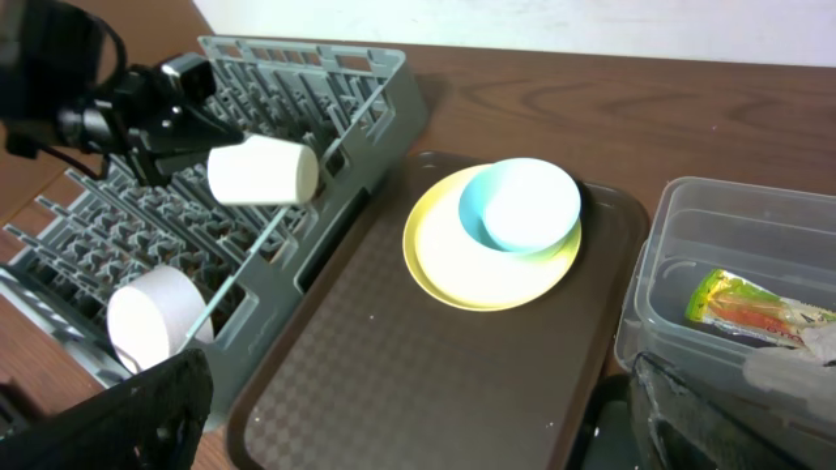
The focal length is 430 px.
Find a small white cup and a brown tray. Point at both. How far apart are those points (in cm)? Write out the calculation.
Small white cup: pixel (158, 306), depth ≈ 39.6 cm
Brown tray: pixel (401, 383), depth ≈ 39.8 cm
Gap across the image ≈ 24.0 cm
Depth gap = 39.8 - 39.6 = 0.2 cm
Distance = √(gap across the image² + depth gap²) = √(24.0² + 0.2²) = 24.0 cm
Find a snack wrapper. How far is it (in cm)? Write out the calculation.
Pixel: (733, 304)
Edges: (753, 336), (769, 292)
Span in the image = √((769 - 753)² + (336 - 292)²) = 47 px
True span ≈ 3.7 cm
Distance from the camera = focal length × true span / span in the image = 430 × 3.7 / 47 = 33.9 cm
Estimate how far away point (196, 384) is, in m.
0.09
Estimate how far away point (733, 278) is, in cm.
33.6
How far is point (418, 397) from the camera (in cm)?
38.7
